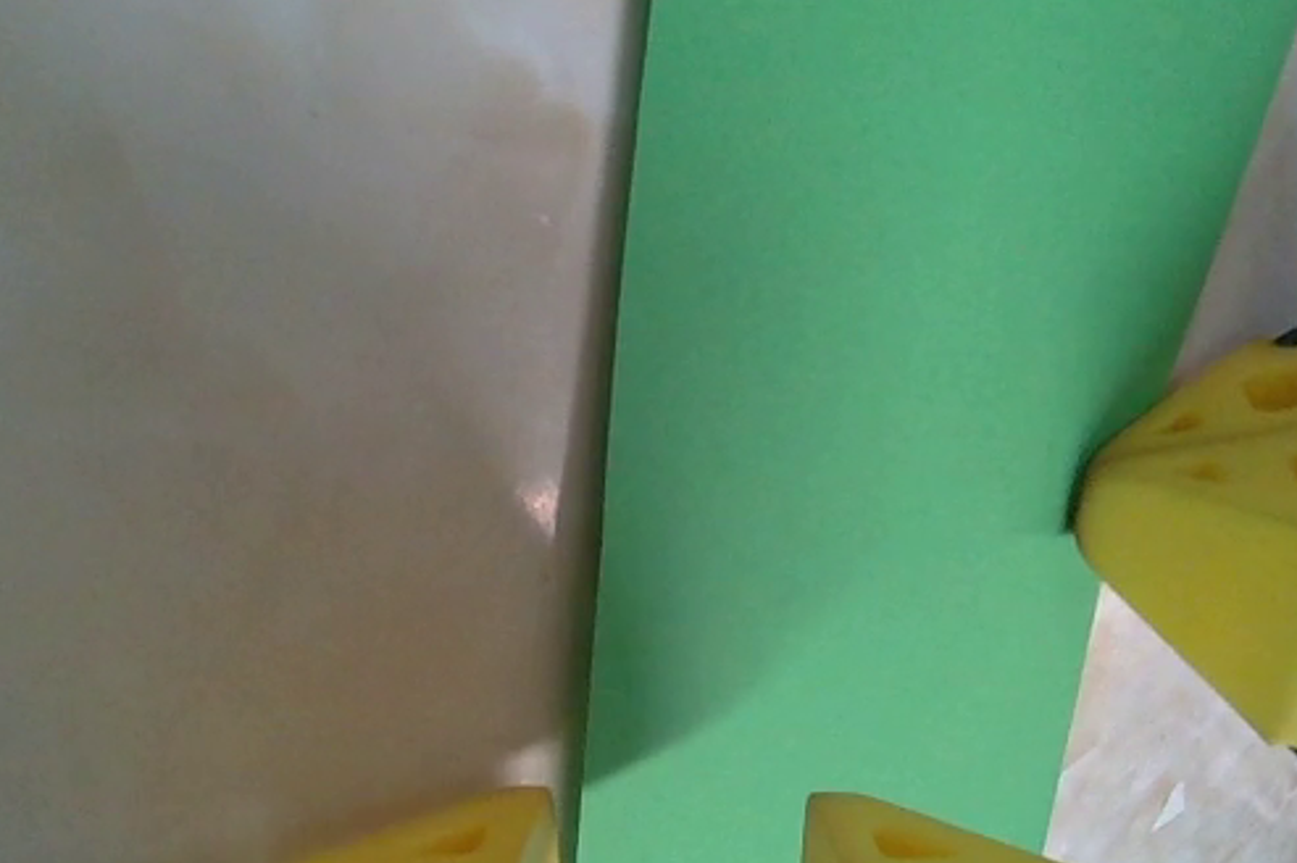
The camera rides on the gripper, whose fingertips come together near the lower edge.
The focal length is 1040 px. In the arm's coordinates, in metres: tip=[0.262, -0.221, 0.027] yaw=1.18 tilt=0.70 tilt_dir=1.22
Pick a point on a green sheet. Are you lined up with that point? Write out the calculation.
Green sheet: at (961, 67)
Going straight down, the gripper lands at: (602, 772)
Offset right in the picture: about 0.043 m
Offset up in the picture: about 0.064 m
Picture right, in the arm's axes = (cos(yaw), sin(yaw)) = (cos(1.18), sin(1.18)) = (0.381, 0.925)
Picture up, in the arm's axes = (-sin(yaw), cos(yaw)) = (-0.925, 0.381)
Move = offset right * picture right + offset up * picture up = 0.043 * (0.381, 0.925) + 0.064 * (-0.925, 0.381) = (-0.043, 0.064) m
Goal = tip + move = (0.262, -0.221) + (-0.043, 0.064) = (0.219, -0.157) m
Distance to move = sqrt((-0.043)^2 + 0.064^2) = 0.077 m
Lined up (within 0.02 m)? 0.077 >= 0.02, so no
